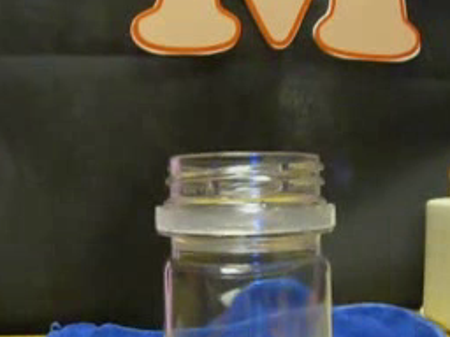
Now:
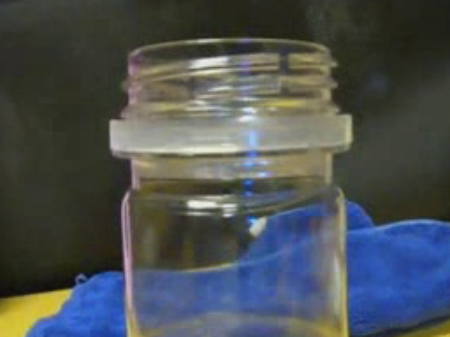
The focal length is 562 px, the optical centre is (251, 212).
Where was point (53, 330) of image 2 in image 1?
out of view
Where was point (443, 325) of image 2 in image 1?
out of view
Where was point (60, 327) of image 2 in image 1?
out of view
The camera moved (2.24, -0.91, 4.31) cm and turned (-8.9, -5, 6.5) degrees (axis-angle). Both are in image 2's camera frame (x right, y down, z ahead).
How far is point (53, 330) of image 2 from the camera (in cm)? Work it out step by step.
Same point in image 1: out of view, so can't triangulate
Depth by eye ≈ 37.8 cm
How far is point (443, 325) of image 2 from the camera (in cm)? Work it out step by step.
Same point in image 1: out of view, so can't triangulate
Depth by eye ≈ 39.4 cm
